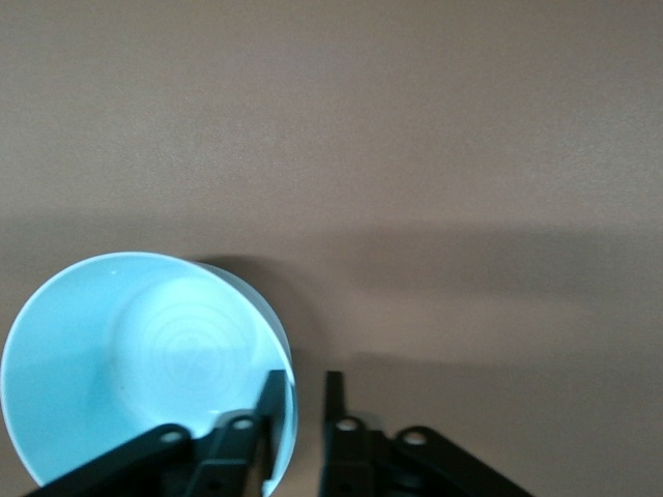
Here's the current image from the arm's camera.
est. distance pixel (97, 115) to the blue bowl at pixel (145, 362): 12 cm.
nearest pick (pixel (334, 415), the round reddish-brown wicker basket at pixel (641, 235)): Not in frame.
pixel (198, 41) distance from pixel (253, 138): 5 cm.
